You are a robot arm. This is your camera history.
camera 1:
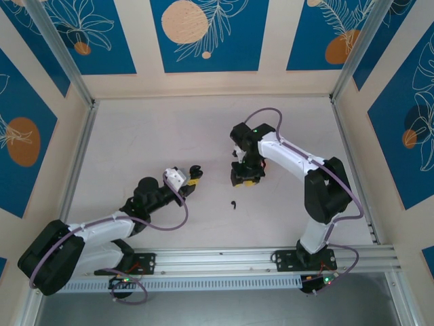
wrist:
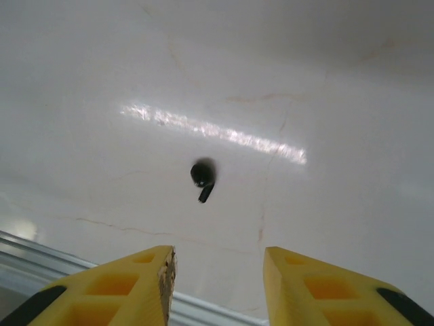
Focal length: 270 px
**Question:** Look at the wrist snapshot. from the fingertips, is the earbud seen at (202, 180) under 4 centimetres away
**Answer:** No

